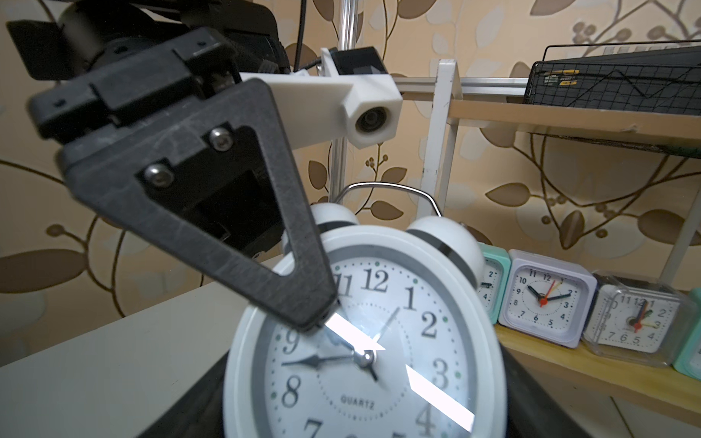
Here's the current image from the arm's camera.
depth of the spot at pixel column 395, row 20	625 mm
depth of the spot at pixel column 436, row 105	194 mm
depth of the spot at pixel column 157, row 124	74 mm
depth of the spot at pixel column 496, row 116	180 mm
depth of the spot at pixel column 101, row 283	437 mm
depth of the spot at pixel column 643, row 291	187 mm
